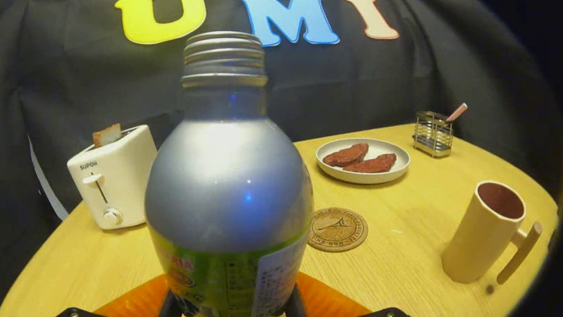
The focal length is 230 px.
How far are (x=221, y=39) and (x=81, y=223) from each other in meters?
0.478

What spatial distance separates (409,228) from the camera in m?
0.262

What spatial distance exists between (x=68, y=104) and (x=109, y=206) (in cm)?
53.5

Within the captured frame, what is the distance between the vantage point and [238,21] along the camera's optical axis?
0.595m

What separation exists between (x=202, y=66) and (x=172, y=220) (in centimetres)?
6.0

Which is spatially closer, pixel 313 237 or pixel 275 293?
pixel 275 293

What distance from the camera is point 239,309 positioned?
3.03 inches

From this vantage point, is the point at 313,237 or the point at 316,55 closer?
the point at 313,237

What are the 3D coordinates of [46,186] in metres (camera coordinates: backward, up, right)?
(-0.474, -0.086, -0.823)

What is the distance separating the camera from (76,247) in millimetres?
235

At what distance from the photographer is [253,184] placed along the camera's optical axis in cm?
6.7

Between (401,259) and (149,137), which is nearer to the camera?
(401,259)

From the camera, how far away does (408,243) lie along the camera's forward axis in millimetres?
237

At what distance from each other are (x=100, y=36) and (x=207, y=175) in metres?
0.800

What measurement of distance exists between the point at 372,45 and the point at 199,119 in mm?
931

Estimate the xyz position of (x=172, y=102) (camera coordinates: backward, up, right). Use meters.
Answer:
(-0.599, 0.200, -0.313)

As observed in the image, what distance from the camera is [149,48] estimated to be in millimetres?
525

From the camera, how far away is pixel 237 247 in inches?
2.50

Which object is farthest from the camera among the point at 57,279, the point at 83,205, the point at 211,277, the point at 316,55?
the point at 316,55

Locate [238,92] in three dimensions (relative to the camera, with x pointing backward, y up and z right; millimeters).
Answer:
(-73, 26, -14)

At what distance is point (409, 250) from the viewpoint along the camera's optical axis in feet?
0.744

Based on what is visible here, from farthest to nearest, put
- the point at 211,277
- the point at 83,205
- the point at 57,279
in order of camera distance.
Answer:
the point at 83,205
the point at 57,279
the point at 211,277

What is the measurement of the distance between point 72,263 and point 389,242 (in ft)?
1.525
